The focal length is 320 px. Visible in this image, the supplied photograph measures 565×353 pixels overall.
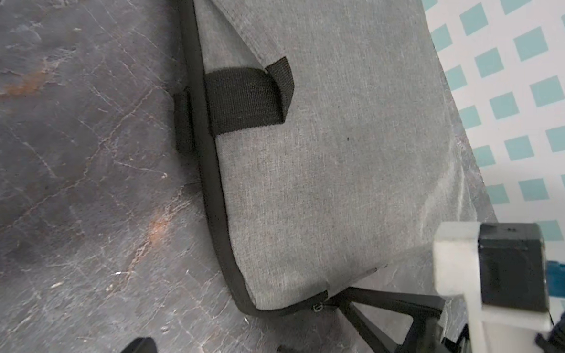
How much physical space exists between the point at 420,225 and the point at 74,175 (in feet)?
0.905

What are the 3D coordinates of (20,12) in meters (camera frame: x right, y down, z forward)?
(-0.143, -0.084, 0.174)

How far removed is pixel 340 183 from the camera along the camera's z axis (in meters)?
0.244

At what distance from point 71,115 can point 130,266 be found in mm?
86

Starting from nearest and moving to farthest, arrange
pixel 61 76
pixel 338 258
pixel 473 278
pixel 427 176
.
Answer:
pixel 473 278, pixel 61 76, pixel 338 258, pixel 427 176

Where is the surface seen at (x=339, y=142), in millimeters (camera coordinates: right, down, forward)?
(44, -25, 249)

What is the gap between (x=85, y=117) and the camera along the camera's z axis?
0.183 meters

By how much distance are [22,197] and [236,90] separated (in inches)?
4.91

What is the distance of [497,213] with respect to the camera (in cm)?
50.1

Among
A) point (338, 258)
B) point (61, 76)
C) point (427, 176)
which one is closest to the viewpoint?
point (61, 76)

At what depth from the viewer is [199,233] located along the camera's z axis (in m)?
0.209

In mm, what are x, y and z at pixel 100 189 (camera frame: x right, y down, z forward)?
(-103, 7, 181)

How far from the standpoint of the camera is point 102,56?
0.637ft

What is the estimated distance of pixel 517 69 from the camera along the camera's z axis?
426 millimetres

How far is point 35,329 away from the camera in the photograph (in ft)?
0.505

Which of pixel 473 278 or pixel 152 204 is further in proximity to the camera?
pixel 152 204

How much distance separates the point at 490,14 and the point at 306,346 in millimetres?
456

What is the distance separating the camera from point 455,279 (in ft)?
0.529

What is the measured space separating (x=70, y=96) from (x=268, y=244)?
14.0 cm

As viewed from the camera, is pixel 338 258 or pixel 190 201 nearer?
pixel 190 201

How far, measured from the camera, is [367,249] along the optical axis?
0.829 feet

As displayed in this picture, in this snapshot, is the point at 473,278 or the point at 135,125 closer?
the point at 473,278

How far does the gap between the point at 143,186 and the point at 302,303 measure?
0.405 feet
